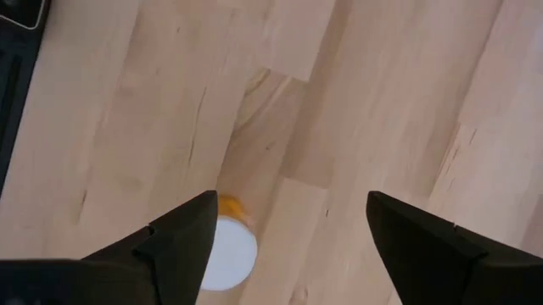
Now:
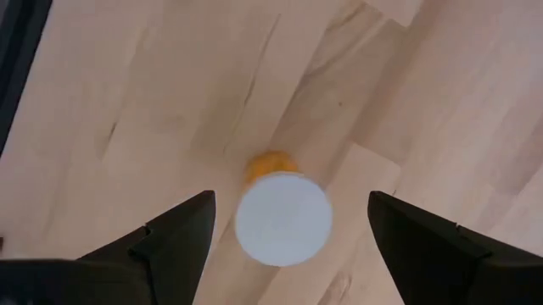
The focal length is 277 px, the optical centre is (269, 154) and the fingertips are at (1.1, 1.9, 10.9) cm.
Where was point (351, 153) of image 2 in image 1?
[284, 186]
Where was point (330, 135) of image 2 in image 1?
[264, 174]
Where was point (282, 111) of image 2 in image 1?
[221, 162]
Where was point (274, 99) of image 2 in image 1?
[213, 153]
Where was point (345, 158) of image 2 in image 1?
[280, 191]
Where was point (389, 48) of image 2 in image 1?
[297, 99]
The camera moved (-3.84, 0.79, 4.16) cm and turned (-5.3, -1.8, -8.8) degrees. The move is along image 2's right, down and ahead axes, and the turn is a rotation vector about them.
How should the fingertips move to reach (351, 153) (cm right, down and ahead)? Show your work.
In image 1: (284, 186)
Lens distortion: small
With the camera's turn undone = (284, 186) rotated by (5.3, 1.8, 8.8) degrees = (289, 163)
Disparity in x = 289 - 351 = -62 px
Pixels from centre = 289 - 269 = 20 px
Depth = (focal length · move right - pixels from centre · move ahead) / disparity = (277 · (-3.84) - 20 · 4.16) / (-62) = (-1063.68 - 83.2) / (-62) = -1146.88 / (-62) = 18.5 cm
Right of the camera = (x - centre x) · depth / focal length = (351 - 269) · 18.5 / 277 = 5.5 cm
Down from the camera = (y - centre y) · depth / focal length = (153 - 154) · 18.5 / 277 = -0.1 cm
Offset = (right, down, depth) - fingertips = (5.5, -0.1, 18.5) - (1.1, 1.9, 10.9) = (4.4, -2.0, 7.6) cm
Between the fingers? no
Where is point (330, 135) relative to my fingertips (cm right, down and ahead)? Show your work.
In image 1: (264, 174)
Lens distortion: small
With the camera's turn undone = (264, 174) rotated by (5.3, 1.8, 8.8) degrees = (272, 148)
Disparity in x = 272 - 330 = -58 px
Pixels from centre = 272 - 269 = 3 px
Depth = (focal length · move right - pixels from centre · move ahead) / disparity = (277 · (-3.84) - 3 · 4.16) / (-58) = (-1063.68 - 12.48) / (-58) = -1076.16 / (-58) = 18.6 cm
Right of the camera = (x - centre x) · depth / focal length = (330 - 269) · 18.6 / 277 = 4.1 cm
Down from the camera = (y - centre y) · depth / focal length = (135 - 154) · 18.6 / 277 = -1.3 cm
Offset = (right, down, depth) - fingertips = (4.1, -1.3, 18.6) - (1.1, 1.9, 10.9) = (3.0, -3.2, 7.7) cm
Between the fingers? no
